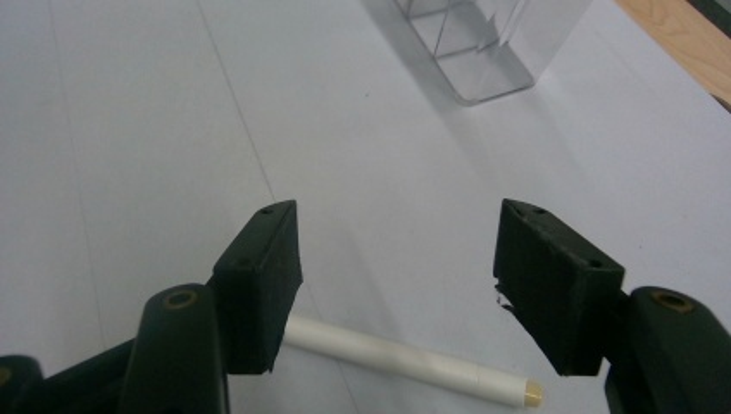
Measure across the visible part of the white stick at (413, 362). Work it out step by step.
Actual size: about 1.2 cm
Endpoints: (410, 376), (417, 349)
Size in the image = sqrt((417 - 410)^2 + (376 - 349)^2) = 28 px
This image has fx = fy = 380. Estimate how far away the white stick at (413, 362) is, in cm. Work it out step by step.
Depth = focal length * actual size / size in the image = 380 * 1.2 / 28 = 16.3 cm
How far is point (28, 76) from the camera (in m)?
0.226
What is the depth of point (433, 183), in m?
0.213
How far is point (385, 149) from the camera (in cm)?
22.1
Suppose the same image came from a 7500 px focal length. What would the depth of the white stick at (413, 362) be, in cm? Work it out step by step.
Depth = focal length * actual size / size in the image = 7500 * 1.2 / 28 = 321.4 cm
